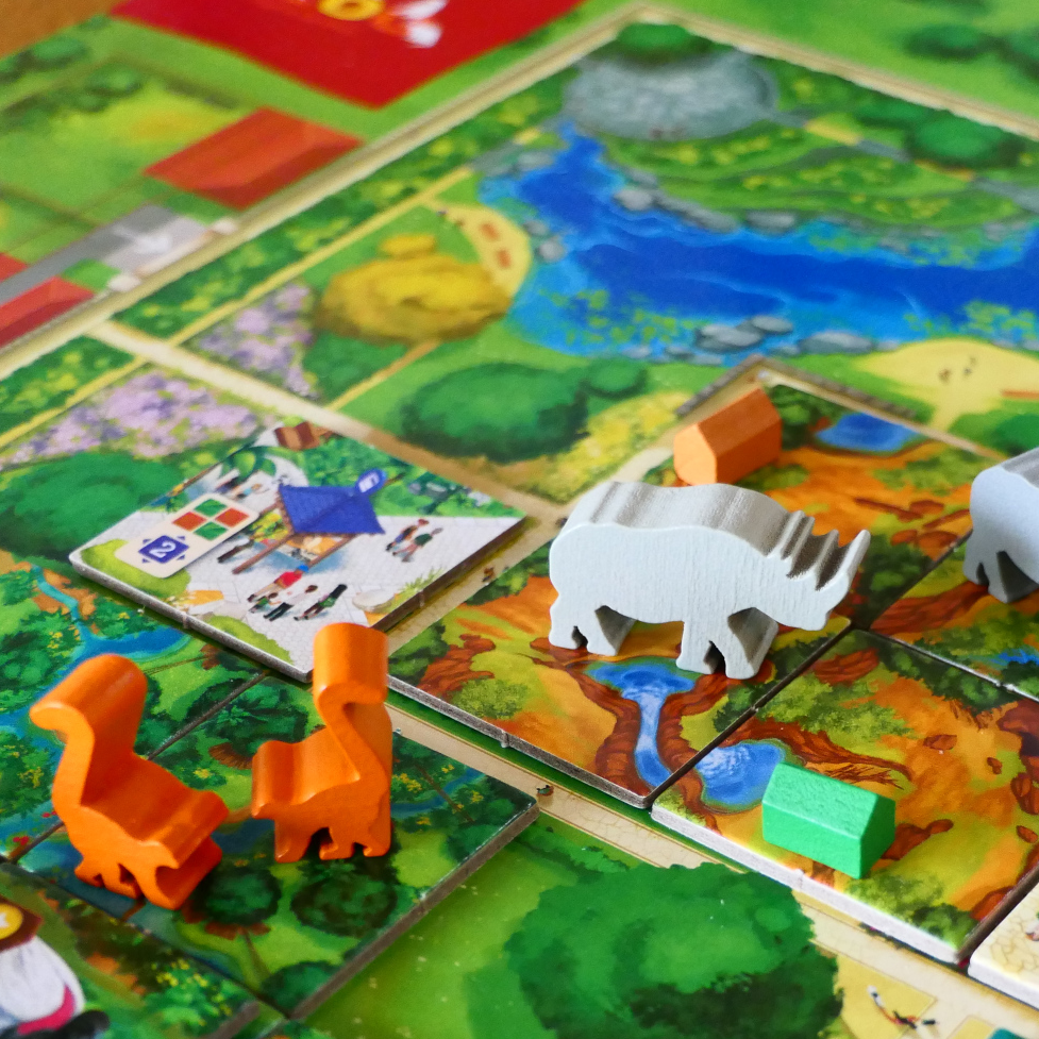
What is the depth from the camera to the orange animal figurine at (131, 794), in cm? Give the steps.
Opposite edges: (53, 687), (186, 900)
Real size across the line of sight ≈ 2.7 cm
Size in the image = √((186 - 53)² + (900 - 687)²) = 251 px
Focal length ≈ 2590 px
Depth = focal length × real size / size in the image = 2590 × 2.7 / 251 = 27.9 cm
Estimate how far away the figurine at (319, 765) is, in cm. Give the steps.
Opposite edges: (325, 625), (325, 859)
Real size across the line of sight ≈ 2.6 cm
Size in the image = 859 - 625 = 234 px
Depth = focal length × real size / size in the image = 2590 × 2.6 / 234 = 28.8 cm
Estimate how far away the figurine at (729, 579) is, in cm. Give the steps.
Opposite edges: (550, 543), (843, 600)
Real size across the line of sight ≈ 3.5 cm
Size in the image = √((843 - 550)² + (600 - 543)²) = 298 px
Depth = focal length × real size / size in the image = 2590 × 3.5 / 298 = 30.4 cm
